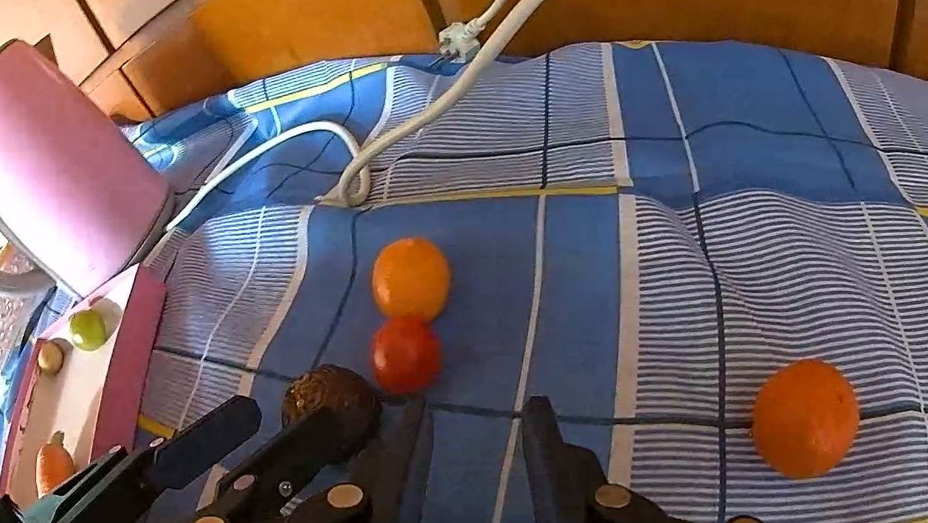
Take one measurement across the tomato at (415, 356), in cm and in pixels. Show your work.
True size ≈ 2.8 cm
Opposite edges: (370, 356), (442, 356)
Size in pixels = 442 - 370 = 72 px
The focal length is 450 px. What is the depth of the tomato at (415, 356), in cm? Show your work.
Depth = focal length · true size / size in pixels = 450 · 2.8 / 72 = 17.5 cm
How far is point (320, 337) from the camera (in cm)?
20.8
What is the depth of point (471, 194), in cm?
23.5
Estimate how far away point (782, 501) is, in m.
0.11
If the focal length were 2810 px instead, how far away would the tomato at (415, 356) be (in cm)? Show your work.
Depth = focal length · true size / size in pixels = 2810 · 2.8 / 72 = 109.3 cm
